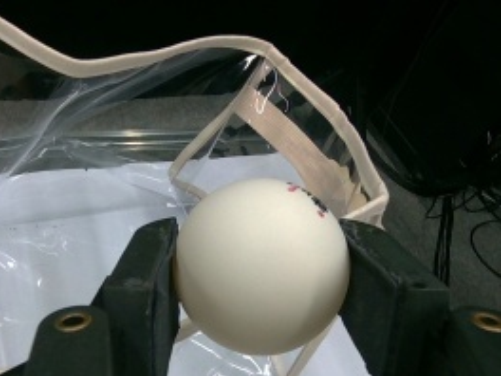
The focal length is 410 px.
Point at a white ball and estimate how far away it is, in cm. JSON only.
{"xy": [260, 264], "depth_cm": 8.1}
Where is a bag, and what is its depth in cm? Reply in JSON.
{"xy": [46, 149], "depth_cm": 32.9}
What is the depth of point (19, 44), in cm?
22.3
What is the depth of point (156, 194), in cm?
42.7
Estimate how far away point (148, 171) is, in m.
0.43
